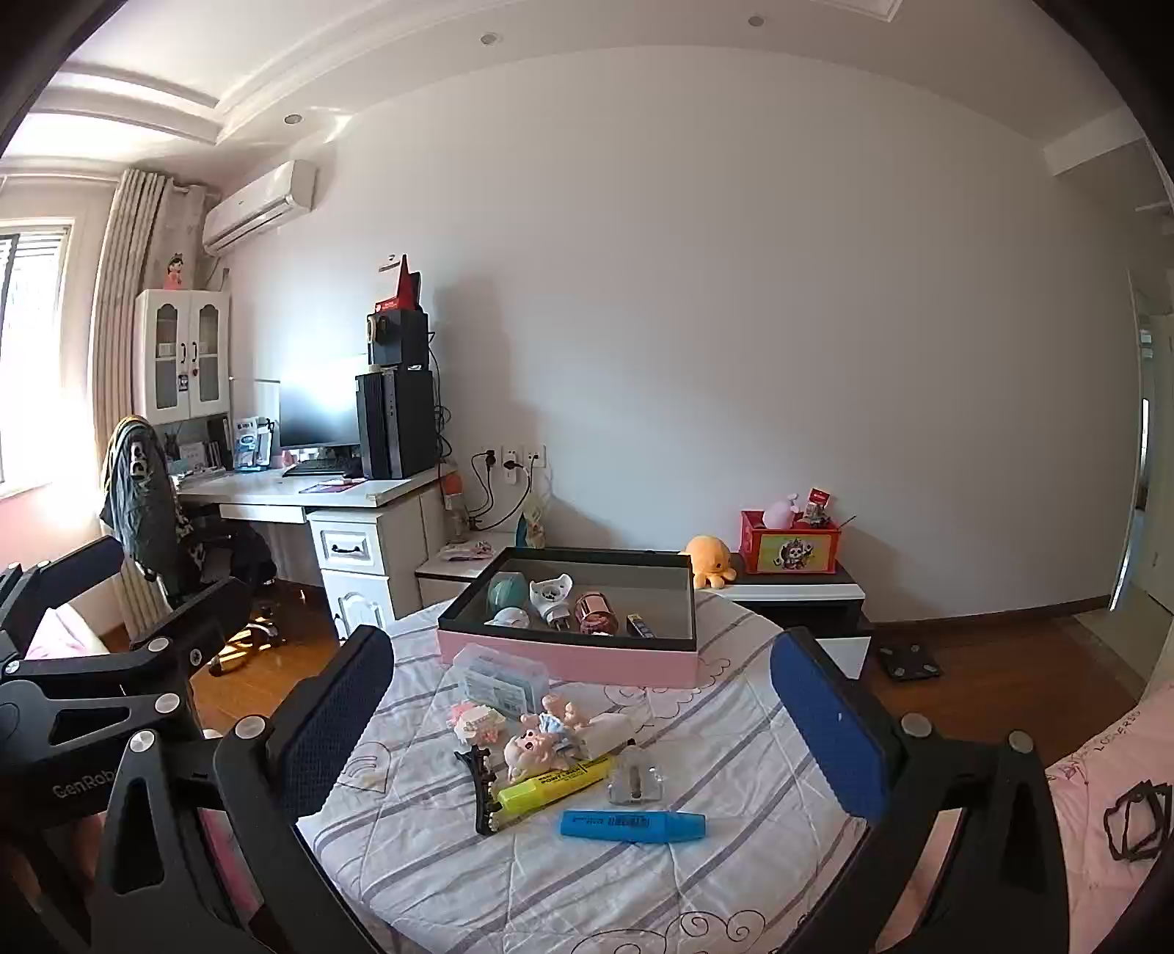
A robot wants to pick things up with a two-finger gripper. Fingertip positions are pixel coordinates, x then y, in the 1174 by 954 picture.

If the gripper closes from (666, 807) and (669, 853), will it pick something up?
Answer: Yes

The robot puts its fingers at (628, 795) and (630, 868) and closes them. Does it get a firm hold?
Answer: No

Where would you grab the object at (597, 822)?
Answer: [[660, 809], [667, 852]]

